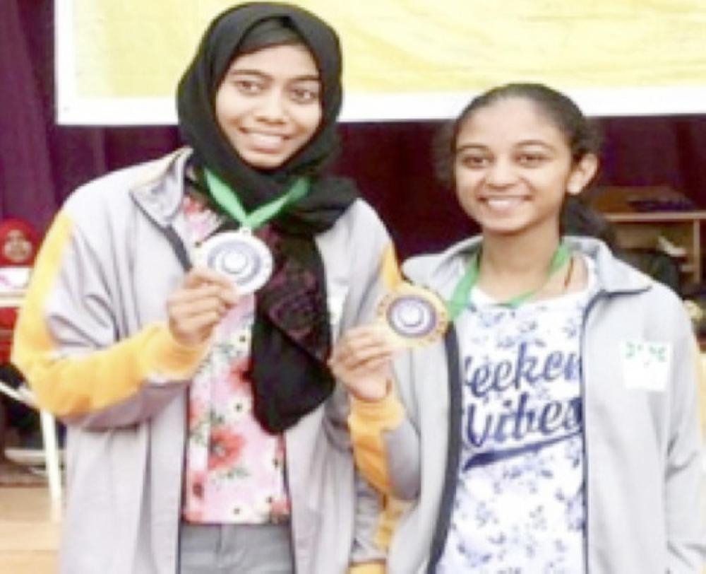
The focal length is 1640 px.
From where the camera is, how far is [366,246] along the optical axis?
269cm

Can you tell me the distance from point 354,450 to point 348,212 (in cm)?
39

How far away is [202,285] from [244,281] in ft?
0.28

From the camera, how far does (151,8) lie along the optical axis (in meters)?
4.52

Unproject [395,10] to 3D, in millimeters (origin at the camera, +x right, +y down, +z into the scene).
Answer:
(118, -761, 4531)

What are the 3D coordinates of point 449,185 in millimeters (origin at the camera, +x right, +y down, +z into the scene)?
(171, -179, 2908)

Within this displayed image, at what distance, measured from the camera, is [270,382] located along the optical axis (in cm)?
254

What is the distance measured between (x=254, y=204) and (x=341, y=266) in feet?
0.60

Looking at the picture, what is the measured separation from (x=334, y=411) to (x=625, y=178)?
130 inches

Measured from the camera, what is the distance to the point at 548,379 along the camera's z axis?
103 inches

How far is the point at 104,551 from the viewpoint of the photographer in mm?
2547

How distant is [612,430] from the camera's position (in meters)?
2.59

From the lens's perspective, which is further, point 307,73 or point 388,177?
point 388,177

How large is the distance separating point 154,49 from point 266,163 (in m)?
2.03

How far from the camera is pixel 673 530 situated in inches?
106

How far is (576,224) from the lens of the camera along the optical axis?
3.01 metres

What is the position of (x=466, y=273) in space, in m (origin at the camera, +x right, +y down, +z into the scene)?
(0.19, -0.02, 2.76)

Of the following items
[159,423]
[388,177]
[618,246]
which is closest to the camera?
[159,423]

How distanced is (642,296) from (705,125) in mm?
3083

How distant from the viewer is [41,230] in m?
5.31

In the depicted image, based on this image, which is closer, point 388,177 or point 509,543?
point 509,543

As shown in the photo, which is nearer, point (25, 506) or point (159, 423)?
point (159, 423)

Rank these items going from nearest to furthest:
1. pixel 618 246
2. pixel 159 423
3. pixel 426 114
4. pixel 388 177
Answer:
pixel 159 423 < pixel 618 246 < pixel 426 114 < pixel 388 177
